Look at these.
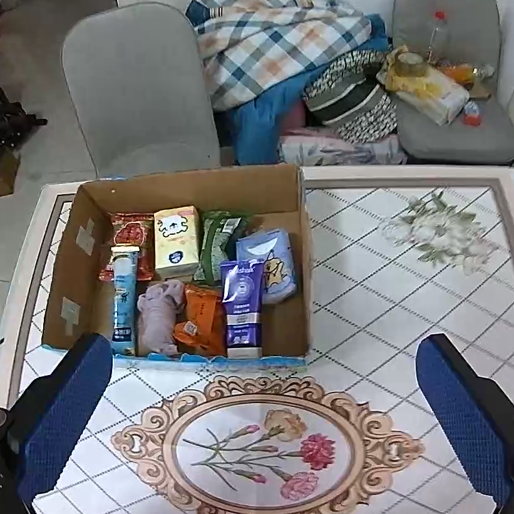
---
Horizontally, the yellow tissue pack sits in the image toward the left.
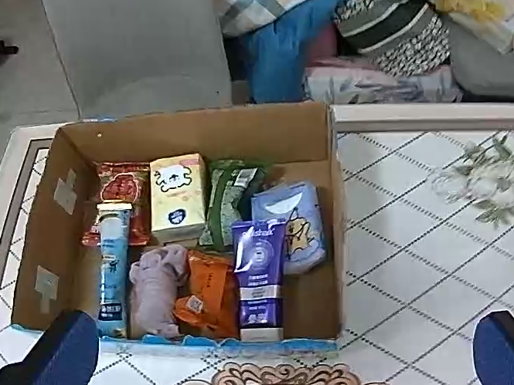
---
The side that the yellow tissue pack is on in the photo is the left.
